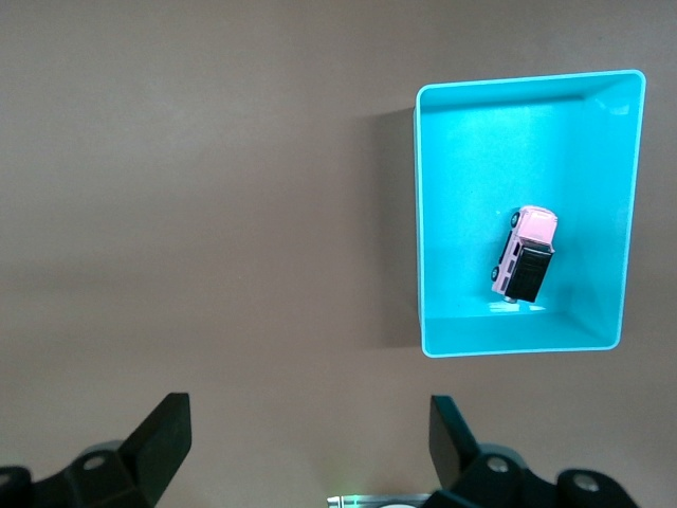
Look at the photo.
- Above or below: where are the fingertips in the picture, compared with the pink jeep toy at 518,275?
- below
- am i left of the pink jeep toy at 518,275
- yep
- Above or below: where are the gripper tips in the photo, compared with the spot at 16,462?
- above
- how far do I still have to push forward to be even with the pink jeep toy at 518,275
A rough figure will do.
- around 0.33 metres
